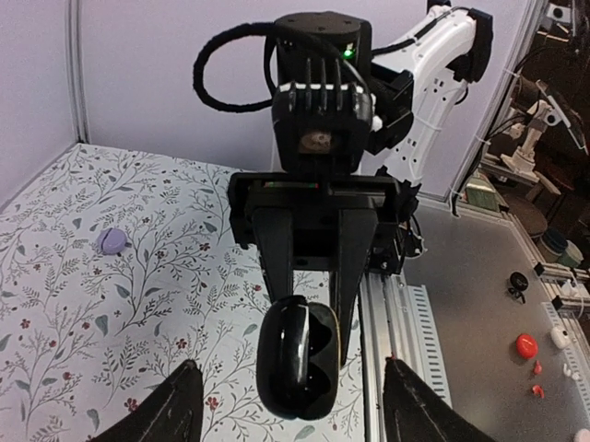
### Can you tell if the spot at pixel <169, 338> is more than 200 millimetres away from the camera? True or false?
True

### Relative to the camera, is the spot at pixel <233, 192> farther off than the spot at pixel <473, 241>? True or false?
False

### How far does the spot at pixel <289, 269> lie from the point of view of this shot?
151 millimetres

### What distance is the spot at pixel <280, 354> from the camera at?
117 millimetres

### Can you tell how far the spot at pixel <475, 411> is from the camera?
338 millimetres

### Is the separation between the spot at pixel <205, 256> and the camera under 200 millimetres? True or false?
False

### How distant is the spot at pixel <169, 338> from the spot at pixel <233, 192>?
282 millimetres

